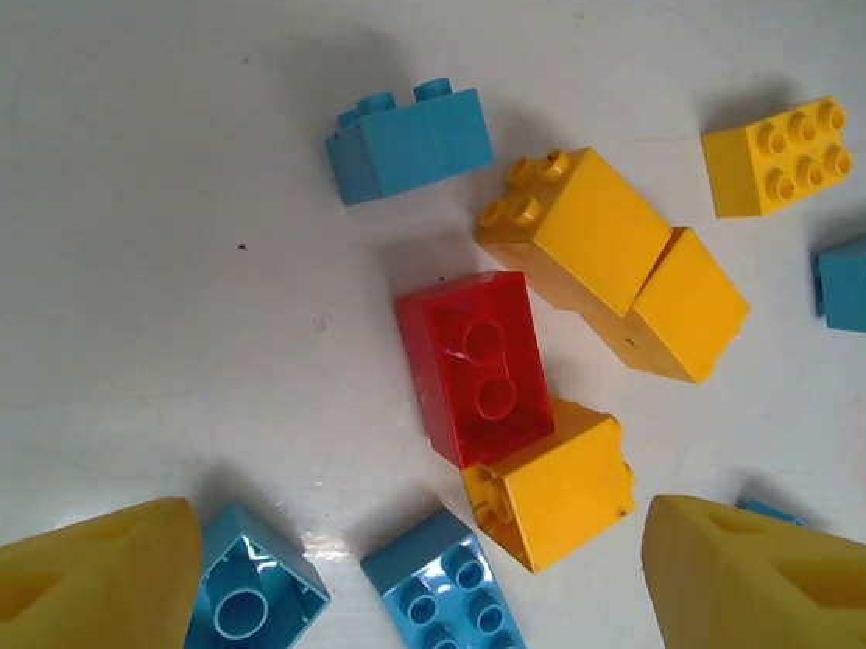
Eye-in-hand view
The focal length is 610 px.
[request] Claim one: the yellow lego at [771, 162] sits left of the red lego at [466, 326]. Claim two: the yellow lego at [771, 162] sits right of the red lego at [466, 326]. Which claim is false, the second claim or the first claim?
[reply] the first claim
[request] If x increases rightward in the image, is the image x of the blue lego at [432, 578] minus the image x of the yellow lego at [771, 162] positive or negative?
[reply] negative
